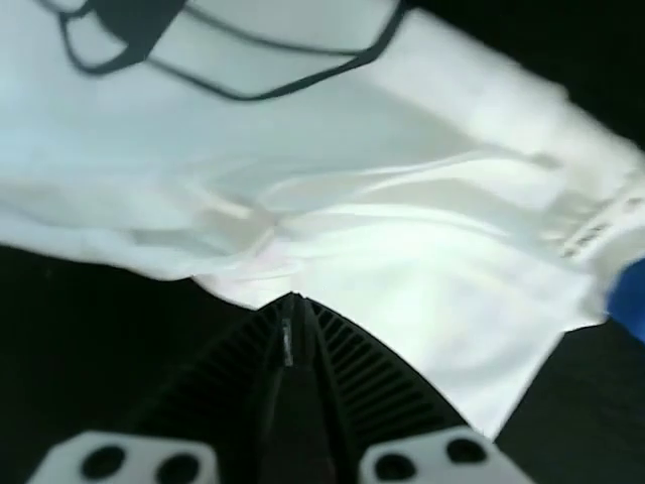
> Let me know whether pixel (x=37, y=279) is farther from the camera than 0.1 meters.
Yes
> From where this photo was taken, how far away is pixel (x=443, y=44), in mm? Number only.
149
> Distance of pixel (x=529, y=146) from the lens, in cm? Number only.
16.2
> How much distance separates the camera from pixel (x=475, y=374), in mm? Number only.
201
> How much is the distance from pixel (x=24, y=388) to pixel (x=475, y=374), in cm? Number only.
21.7
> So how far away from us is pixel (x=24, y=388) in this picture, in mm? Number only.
224
